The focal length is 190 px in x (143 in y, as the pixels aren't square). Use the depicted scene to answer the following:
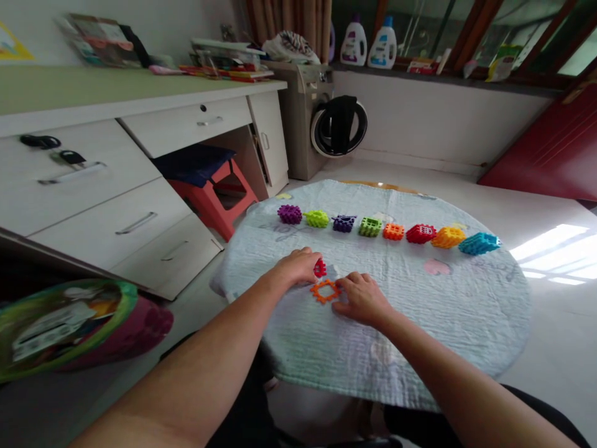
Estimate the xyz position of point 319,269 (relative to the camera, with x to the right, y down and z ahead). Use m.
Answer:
(0.051, 0.142, 0.461)

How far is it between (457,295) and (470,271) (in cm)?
10.7

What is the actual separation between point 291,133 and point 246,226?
97.9 centimetres

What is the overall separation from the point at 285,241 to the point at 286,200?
21.2 centimetres

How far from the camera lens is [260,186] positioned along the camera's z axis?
1225 millimetres

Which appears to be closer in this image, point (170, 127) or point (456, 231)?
point (456, 231)

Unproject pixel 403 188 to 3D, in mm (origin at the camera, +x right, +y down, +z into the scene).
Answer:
(993, -459, 1669)

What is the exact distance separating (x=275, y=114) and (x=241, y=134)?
0.811ft

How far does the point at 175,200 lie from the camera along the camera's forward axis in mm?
723

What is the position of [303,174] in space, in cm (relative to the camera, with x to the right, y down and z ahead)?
(4.2, -48.6, 145.3)

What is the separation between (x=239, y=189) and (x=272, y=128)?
1.479ft

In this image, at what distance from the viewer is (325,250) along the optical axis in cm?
50.3

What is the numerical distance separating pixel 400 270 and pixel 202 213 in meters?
0.83

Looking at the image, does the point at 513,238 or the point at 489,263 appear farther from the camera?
the point at 513,238

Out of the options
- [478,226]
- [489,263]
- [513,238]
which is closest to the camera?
[489,263]

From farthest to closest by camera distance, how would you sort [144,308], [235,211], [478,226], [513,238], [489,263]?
[513,238], [235,211], [144,308], [478,226], [489,263]

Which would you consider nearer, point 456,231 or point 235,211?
point 456,231

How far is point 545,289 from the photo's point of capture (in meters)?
0.74

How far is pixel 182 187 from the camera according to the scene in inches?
33.07

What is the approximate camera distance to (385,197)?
66.6 centimetres

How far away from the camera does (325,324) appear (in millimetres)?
368

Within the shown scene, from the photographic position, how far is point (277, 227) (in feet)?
1.89

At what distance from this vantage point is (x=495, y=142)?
1291 millimetres
